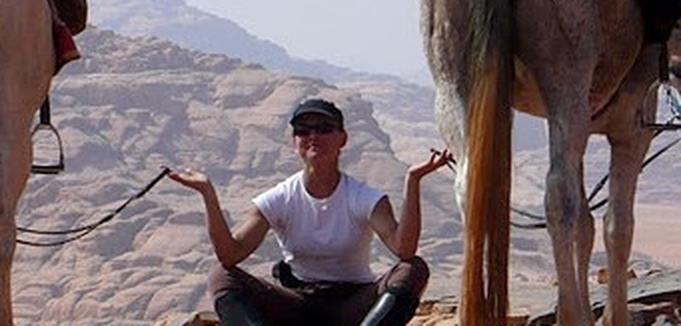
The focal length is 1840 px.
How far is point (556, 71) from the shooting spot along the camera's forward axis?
766cm

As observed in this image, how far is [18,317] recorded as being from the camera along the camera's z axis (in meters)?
57.4

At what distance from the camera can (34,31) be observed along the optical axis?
7.64 meters

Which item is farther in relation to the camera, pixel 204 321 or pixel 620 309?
pixel 204 321

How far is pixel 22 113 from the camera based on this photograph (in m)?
7.57

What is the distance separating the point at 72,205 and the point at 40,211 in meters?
1.29

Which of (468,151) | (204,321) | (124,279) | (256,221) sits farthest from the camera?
(124,279)

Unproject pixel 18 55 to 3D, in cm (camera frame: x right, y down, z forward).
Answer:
(-133, -45, 755)

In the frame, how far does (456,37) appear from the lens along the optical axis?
7716mm

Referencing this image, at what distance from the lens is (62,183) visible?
72.1 metres

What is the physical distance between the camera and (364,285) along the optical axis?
878 cm

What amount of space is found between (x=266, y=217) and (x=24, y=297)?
171 ft

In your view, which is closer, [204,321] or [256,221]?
[256,221]

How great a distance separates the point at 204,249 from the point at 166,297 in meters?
7.18

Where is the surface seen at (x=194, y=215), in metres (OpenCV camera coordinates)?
(-5.39, 1.92, 67.93)

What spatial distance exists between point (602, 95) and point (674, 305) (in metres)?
3.45

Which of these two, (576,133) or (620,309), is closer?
(576,133)

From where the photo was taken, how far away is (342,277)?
8803 mm

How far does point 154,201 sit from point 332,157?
6309cm

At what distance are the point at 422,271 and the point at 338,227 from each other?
459 mm

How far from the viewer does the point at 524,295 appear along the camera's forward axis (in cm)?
1401

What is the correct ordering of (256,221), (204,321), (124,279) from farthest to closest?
(124,279) > (204,321) > (256,221)

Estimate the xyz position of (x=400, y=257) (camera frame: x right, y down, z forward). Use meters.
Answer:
(0.28, 0.44, 8.67)
